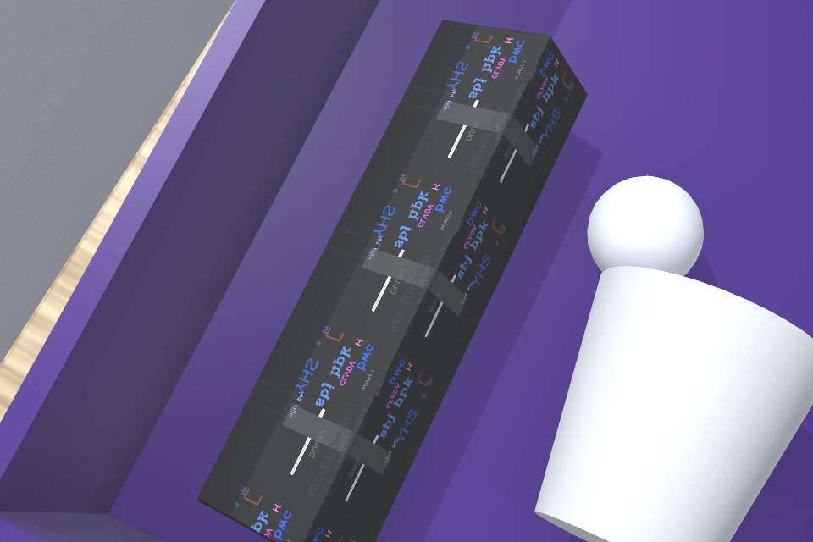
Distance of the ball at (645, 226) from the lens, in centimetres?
37.1cm

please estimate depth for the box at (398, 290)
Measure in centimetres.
35.6cm

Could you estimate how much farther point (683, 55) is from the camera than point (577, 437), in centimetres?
8.7cm

